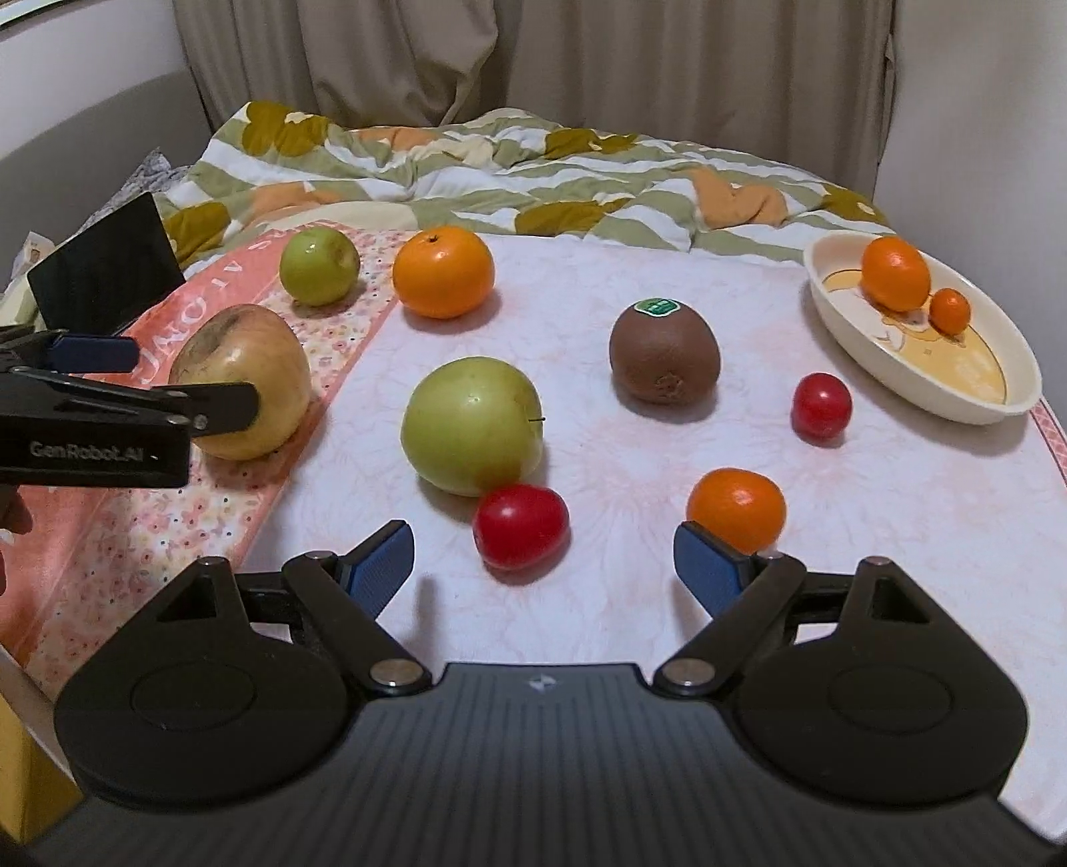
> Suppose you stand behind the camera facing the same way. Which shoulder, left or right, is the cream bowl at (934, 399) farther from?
left
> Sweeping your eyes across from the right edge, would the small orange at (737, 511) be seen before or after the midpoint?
before
